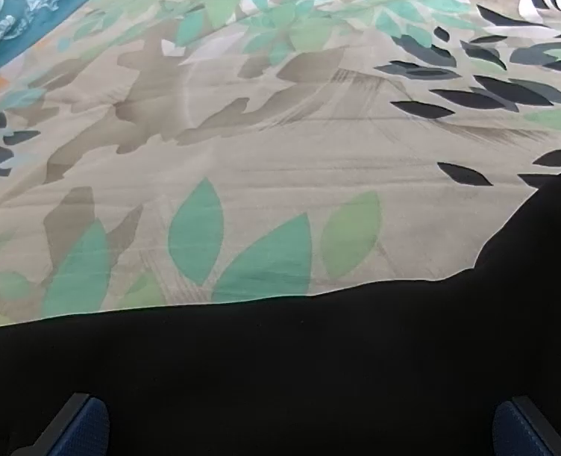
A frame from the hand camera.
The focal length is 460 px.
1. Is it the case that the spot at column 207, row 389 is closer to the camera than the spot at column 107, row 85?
Yes
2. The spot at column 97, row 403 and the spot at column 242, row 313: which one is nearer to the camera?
The spot at column 97, row 403
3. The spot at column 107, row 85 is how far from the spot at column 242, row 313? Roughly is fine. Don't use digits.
Twenty-five centimetres
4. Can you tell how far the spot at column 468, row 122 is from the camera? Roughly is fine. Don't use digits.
Twenty-one centimetres
